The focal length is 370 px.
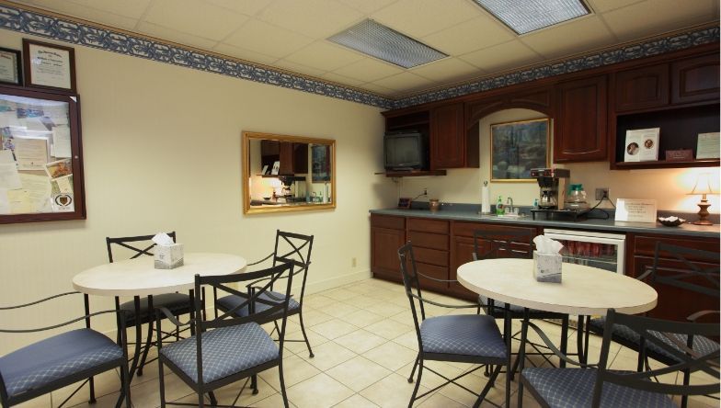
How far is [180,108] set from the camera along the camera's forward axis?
332cm

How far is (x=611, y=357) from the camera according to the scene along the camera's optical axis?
270 cm

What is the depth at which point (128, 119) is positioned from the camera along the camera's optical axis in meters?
3.04

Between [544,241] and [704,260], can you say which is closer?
[544,241]

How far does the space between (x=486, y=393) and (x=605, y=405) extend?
0.79 m

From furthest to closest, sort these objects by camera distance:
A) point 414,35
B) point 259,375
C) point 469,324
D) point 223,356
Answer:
point 414,35, point 259,375, point 469,324, point 223,356

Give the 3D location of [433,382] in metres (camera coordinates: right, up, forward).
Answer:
(0.48, -1.17, 2.41)

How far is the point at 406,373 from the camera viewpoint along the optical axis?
2.54 meters

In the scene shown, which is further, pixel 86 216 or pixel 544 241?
pixel 86 216

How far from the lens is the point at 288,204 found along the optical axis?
4.12 meters

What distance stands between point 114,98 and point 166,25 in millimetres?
734

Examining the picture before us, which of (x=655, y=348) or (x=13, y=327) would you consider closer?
(x=655, y=348)

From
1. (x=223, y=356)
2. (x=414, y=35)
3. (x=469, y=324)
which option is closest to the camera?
(x=223, y=356)

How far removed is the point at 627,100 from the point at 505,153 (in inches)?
51.0

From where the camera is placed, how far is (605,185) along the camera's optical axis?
3.58 m

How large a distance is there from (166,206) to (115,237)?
46cm

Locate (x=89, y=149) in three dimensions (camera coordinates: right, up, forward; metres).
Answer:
(-2.11, 0.43, 2.86)

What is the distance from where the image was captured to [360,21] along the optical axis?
2840 mm

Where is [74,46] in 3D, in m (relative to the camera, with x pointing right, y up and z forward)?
(-2.16, 1.19, 2.76)

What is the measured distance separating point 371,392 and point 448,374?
568 millimetres

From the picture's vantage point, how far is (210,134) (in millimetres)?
3510

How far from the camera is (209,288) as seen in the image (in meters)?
3.45

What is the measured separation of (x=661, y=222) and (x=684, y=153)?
59 centimetres
